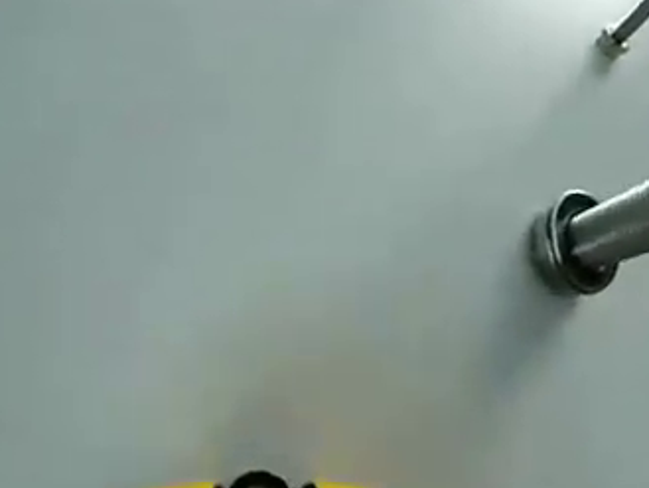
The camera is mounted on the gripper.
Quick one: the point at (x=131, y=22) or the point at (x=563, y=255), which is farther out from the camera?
The point at (x=131, y=22).
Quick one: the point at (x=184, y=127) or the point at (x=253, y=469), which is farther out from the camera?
The point at (x=184, y=127).
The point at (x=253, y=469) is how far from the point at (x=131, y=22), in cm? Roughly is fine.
19 cm.
